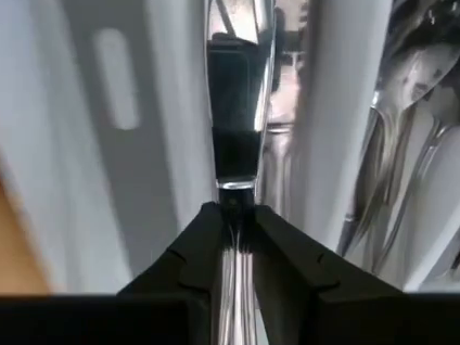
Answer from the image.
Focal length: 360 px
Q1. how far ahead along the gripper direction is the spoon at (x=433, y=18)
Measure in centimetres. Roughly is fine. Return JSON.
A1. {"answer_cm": 3}

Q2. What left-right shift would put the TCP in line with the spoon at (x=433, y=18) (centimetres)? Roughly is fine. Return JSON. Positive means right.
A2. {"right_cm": 7}

